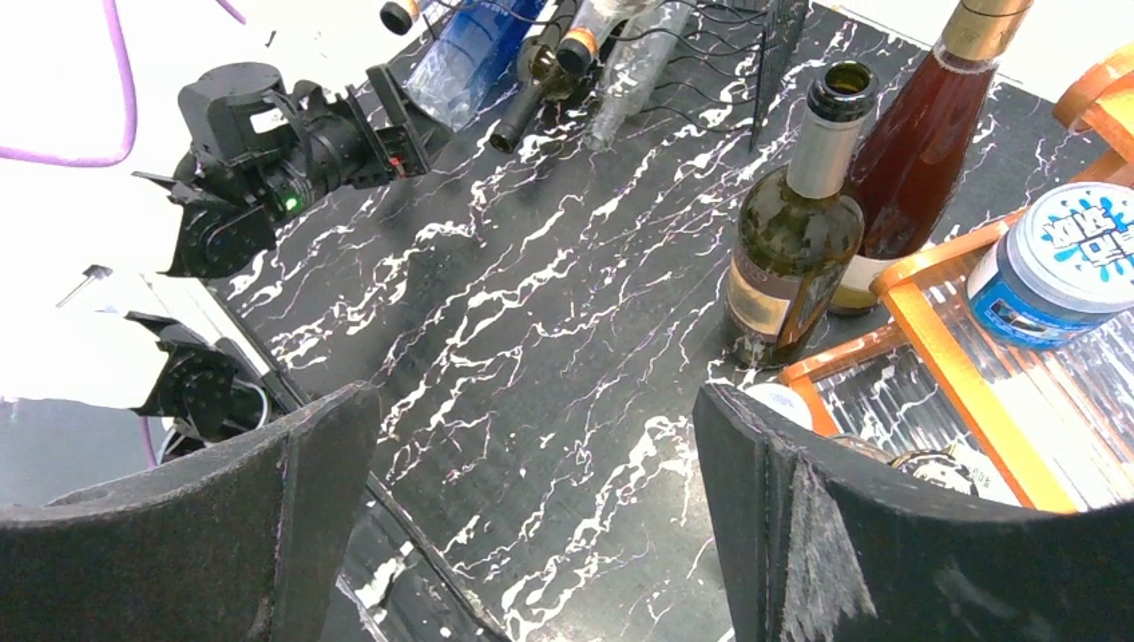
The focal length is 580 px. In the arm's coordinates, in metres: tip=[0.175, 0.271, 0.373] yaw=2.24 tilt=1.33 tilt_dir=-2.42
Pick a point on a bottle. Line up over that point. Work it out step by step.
Bottle: at (801, 221)
Going straight down, the gripper lands at: (644, 539)
Gap right in the image: about 0.114 m
Gap up in the image: about 0.146 m
Image right, in the arm's axes = (cos(yaw), sin(yaw)) = (cos(2.24), sin(2.24)) = (-0.620, 0.784)
Image up, in the arm's axes = (-sin(yaw), cos(yaw)) = (-0.784, -0.620)
Move = gap right * image right + gap up * image up = 0.114 * (-0.620, 0.784) + 0.146 * (-0.784, -0.620) = (-0.185, -0.001) m
New position = tip + move = (0.175, 0.271) + (-0.185, -0.001) = (-0.010, 0.270) m
Length of the move = sqrt((-0.185)^2 + (-0.001)^2) = 0.185 m
Lined up before the move (within 0.02 m)? 0.185 >= 0.02, so no
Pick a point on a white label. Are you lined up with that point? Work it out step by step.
White label: at (265, 121)
Going straight down, the gripper lands at: (644, 539)
Gap right in the image: about -0.249 m
Gap up in the image: about 0.282 m
Image right, in the arm's axes = (cos(yaw), sin(yaw)) = (cos(2.24), sin(2.24)) = (-0.620, 0.784)
Image up, in the arm's axes = (-sin(yaw), cos(yaw)) = (-0.784, -0.620)
Move = gap right * image right + gap up * image up = -0.249 * (-0.620, 0.784) + 0.282 * (-0.784, -0.620) = (-0.067, -0.370) m
New position = tip + move = (0.175, 0.271) + (-0.067, -0.370) = (0.108, -0.099) m
Length of the move = sqrt((-0.067)^2 + (-0.370)^2) = 0.376 m
Lined up (within 0.02 m)? 0.376 >= 0.02, so no
